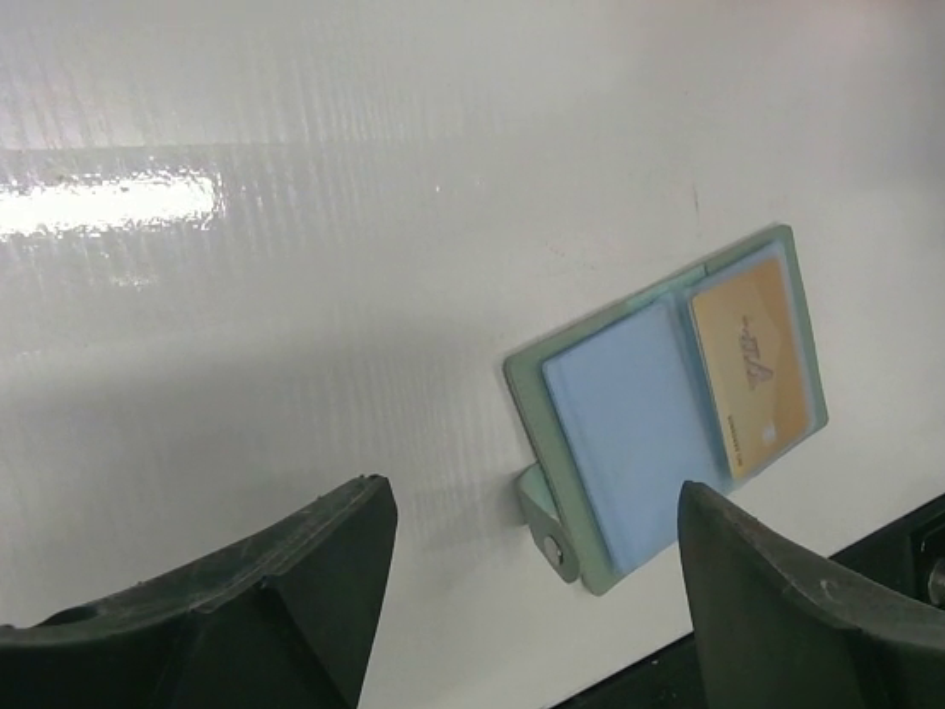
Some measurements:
**Question:** what side of the gold card near (744,322) is the gripper on, horizontally speaking, in this image?
**Answer:** Left

**Question:** gripper left or right of the card holder near (631,396)?
**Answer:** Left

